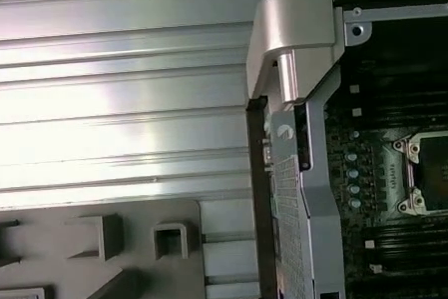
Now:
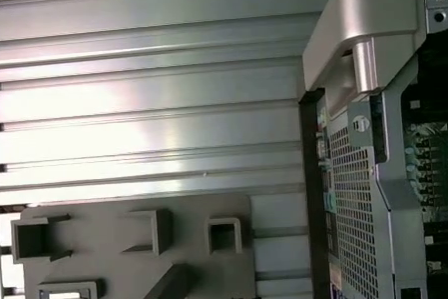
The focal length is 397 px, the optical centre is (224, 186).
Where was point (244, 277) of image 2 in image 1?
[195, 282]
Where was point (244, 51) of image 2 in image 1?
[194, 58]
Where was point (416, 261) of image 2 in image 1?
[335, 266]
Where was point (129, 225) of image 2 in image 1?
[78, 231]
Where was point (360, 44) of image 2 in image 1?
[284, 55]
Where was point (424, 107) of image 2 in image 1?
[366, 115]
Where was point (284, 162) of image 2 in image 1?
[234, 168]
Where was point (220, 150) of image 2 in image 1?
[170, 156]
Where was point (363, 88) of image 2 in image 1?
[287, 98]
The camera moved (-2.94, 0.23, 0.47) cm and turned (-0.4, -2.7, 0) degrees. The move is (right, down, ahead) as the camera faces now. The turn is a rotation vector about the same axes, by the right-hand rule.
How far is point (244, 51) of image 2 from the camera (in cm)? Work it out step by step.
Match in image 1: (194, 58)
Lens distortion: small
With the camera's turn undone = (194, 58) rotated by (0.4, 2.7, 0) degrees = (213, 55)
Disparity in x = 213 - 244 = -31 px
Pixels from centre = 213 - 224 = -11 px
Depth = (focal length × move right - pixels from centre × move ahead) / disparity = (397 × (-2.94) - (-11) × 0.47) / (-31) = (-1167.18 - (-5.17)) / (-31) = -1162.01 / (-31) = 37.5 cm
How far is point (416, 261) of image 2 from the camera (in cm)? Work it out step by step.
Match in image 1: (335, 266)
Lens distortion: small
With the camera's turn undone = (335, 266) rotated by (0.4, 2.7, 0) degrees = (355, 264)
Disparity in x = 355 - 416 = -61 px
Pixels from centre = 355 - 224 = 131 px
Depth = (focal length × move right - pixels from centre × move ahead) / disparity = (397 × (-2.94) - 131 × 0.47) / (-61) = (-1167.18 - 61.57) / (-61) = -1228.75 / (-61) = 20.1 cm
